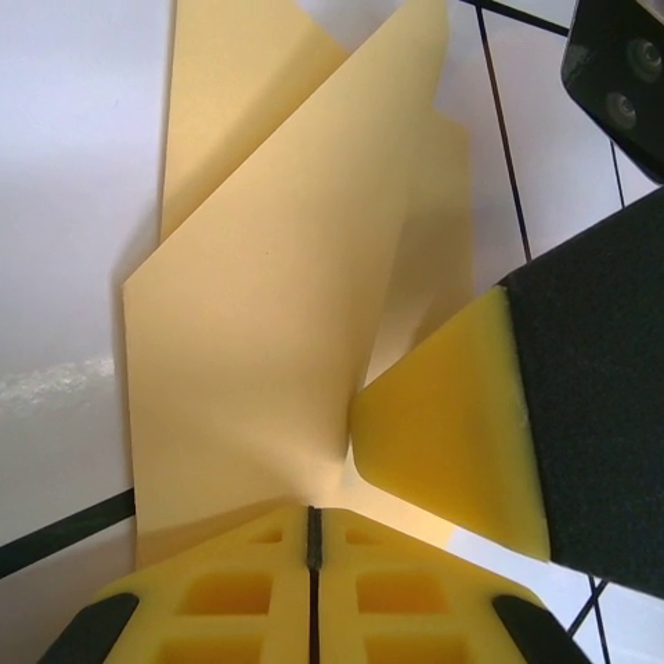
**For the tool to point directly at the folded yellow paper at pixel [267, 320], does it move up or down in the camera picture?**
Up.

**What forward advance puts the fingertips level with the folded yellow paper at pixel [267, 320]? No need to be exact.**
~2 centimetres.

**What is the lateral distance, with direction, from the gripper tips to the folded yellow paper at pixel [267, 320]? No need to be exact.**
1 centimetre left.

